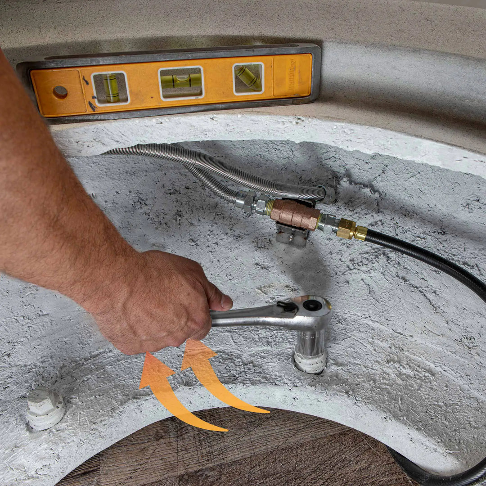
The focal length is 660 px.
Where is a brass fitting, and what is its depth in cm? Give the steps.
Location: (294, 214)
Opposite edges: (272, 208), (317, 220)
Size in pixels = √((317 - 272)² + (220 - 208)²) = 47 px
Physical size ≈ 4.0 cm
Depth = focal length · physical size / size in pixels = 660 · 4.0 / 47 = 56.2 cm
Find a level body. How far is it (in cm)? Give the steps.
Location: (173, 80)
Opposite edges: (32, 90), (319, 73)
Size in pixels = √((319 - 32)² + (90 - 73)²) = 288 px
Physical size ≈ 20.8 cm
Depth = focal length · physical size / size in pixels = 660 · 20.8 / 288 = 47.7 cm
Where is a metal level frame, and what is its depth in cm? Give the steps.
Location: (177, 55)
Opposite edges: (24, 82), (320, 70)
Size in pixels = √((320 - 24)² + (82 - 70)²) = 296 px
Physical size ≈ 21.3 cm
Depth = focal length · physical size / size in pixels = 660 · 21.3 / 296 = 47.5 cm
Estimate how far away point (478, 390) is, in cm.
63.2
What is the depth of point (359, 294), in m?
0.683
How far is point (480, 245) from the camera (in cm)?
58.1
